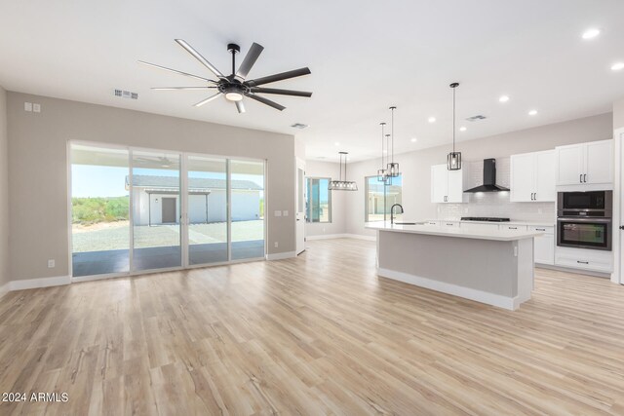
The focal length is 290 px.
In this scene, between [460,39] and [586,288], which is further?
[586,288]

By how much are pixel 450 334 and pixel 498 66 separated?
10.8 ft

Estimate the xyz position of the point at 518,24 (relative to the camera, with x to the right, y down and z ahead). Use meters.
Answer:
(2.00, -1.78, 2.78)

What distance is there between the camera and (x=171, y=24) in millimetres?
2826

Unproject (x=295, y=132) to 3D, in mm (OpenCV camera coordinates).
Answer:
(-399, -1860, 7113)

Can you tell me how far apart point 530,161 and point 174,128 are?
752 centimetres

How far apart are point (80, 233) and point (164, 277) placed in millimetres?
1820

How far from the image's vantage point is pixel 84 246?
5574 millimetres

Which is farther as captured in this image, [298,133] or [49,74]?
[298,133]

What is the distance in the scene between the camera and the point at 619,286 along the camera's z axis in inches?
182

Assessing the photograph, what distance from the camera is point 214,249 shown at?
21.3 feet

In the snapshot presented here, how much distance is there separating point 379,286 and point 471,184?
4.73 metres

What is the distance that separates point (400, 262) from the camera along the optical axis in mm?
5008

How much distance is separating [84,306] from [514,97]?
7068 millimetres

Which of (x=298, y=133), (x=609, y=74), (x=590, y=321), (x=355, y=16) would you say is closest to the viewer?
(x=355, y=16)

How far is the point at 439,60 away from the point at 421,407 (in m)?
3.59

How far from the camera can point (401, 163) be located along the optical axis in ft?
31.4

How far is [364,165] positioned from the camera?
1119 centimetres

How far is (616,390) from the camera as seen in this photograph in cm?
204

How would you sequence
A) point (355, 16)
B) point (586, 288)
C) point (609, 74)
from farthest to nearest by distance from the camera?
1. point (586, 288)
2. point (609, 74)
3. point (355, 16)

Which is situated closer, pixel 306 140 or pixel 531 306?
pixel 531 306

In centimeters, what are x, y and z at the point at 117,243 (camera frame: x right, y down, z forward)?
(-512, 92, 755)

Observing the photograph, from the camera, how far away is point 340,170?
11.8 metres
